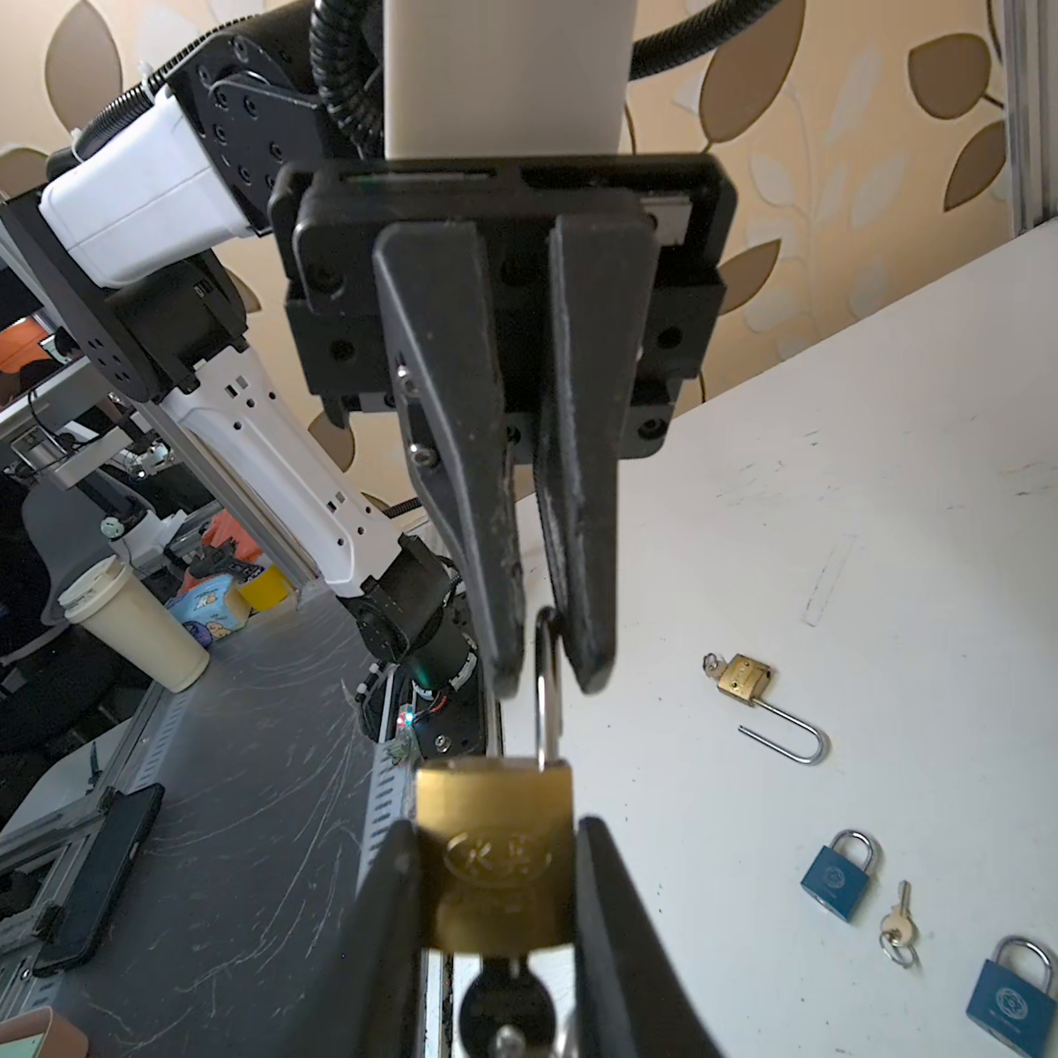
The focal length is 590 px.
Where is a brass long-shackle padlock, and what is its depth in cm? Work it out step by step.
Position in the image: (493, 806)
Edge pixels: (416, 788), (571, 780)
Span in the image = sqrt((571 - 416)^2 + (788 - 780)^2) = 155 px
Actual span: about 2.4 cm
Depth = focal length * actual span / span in the image = 590 * 2.4 / 155 = 9.1 cm
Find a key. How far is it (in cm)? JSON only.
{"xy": [898, 931], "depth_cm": 29.1}
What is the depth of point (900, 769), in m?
0.343
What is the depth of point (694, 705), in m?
0.436
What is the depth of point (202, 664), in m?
0.857
